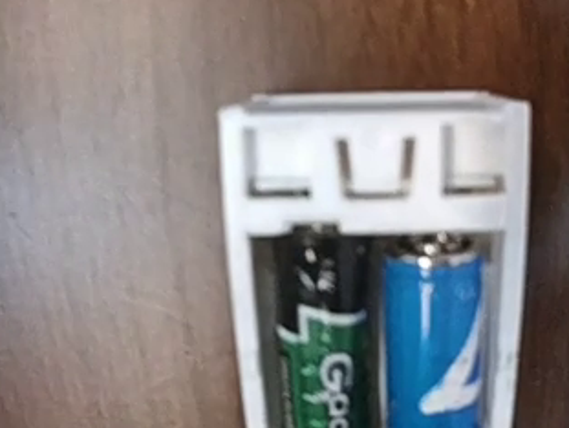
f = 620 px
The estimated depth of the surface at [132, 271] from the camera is 8.6 centimeters.
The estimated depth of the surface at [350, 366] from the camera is 6.1 centimeters.
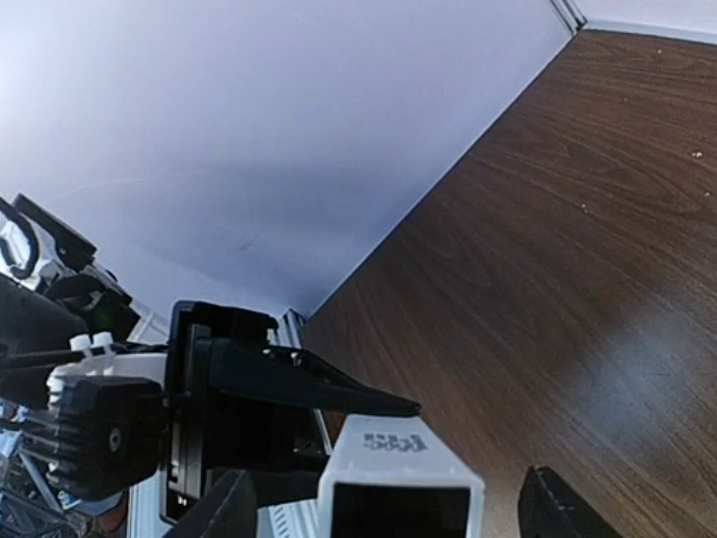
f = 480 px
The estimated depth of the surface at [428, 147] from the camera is 77.4 centimeters.
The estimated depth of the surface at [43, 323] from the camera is 19.6 centimeters.
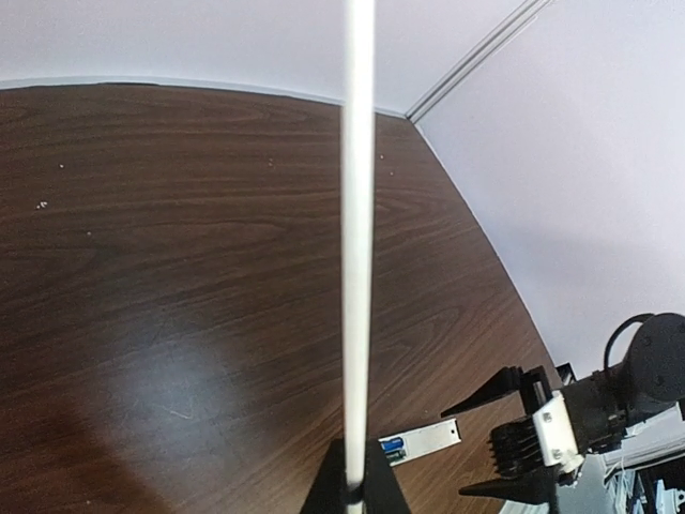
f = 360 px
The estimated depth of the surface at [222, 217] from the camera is 35.5 centimeters.
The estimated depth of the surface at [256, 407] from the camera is 28.4 centimeters.
